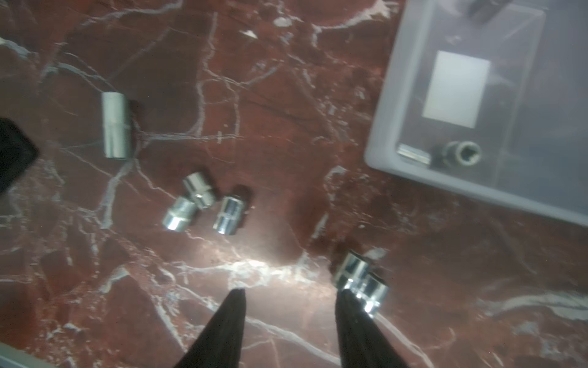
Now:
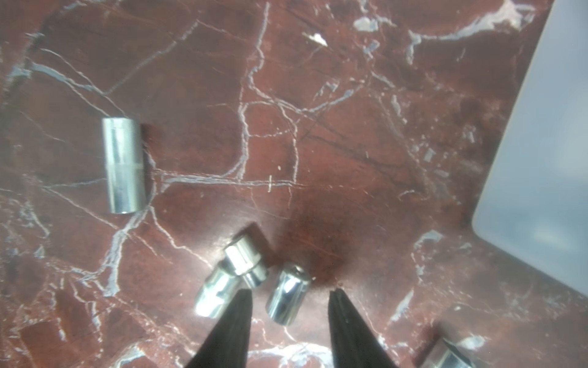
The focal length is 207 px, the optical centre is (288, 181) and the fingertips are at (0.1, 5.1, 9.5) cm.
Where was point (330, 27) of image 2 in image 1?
[258, 25]
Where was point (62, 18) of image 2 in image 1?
[80, 31]
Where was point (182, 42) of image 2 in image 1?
[159, 42]
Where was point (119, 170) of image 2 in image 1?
[113, 127]
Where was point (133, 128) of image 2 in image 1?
[123, 99]
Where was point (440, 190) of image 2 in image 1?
[342, 135]
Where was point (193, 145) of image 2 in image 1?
[165, 112]
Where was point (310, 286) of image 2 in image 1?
[250, 213]
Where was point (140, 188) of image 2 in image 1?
[127, 143]
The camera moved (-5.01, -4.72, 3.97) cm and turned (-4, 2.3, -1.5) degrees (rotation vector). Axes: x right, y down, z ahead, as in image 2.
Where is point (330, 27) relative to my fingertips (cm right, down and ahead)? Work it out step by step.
Same point in image 1: (258, 25)
Lens distortion: small
With the camera's turn undone = (258, 25) rotated by (4, -2.3, 1.5) degrees = (252, -1)
Disparity in x = 252 - 330 = -78 px
Pixels from centre = 252 - 288 = -36 px
Depth = (focal length * move right - pixels from centre * move ahead) / disparity = (207 * (-5.01) - (-36) * 3.97) / (-78) = (-1037.07 - (-142.92)) / (-78) = -894.15 / (-78) = 11.5 cm
Right of the camera: about 2.3 cm
Down from the camera: about -8.0 cm
From the fingertips = (right, down, depth) - fingertips = (2.3, -8.0, 11.5) - (0.1, 5.1, 9.5) = (2.2, -13.1, 2.0) cm
Would closing now pinch that exact spot? no
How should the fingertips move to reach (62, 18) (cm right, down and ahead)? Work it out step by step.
Same point in image 1: (80, 31)
Lens distortion: small, but non-square pixels can throw off triangulation
Depth by eye: about 12.2 cm
Right of the camera: about -13.3 cm
Down from the camera: about -9.0 cm
From the fingertips = (right, down, depth) - fingertips = (-13.3, -9.0, 12.2) - (0.1, 5.1, 9.5) = (-13.4, -14.1, 2.7) cm
Would closing now pinch that exact spot? no
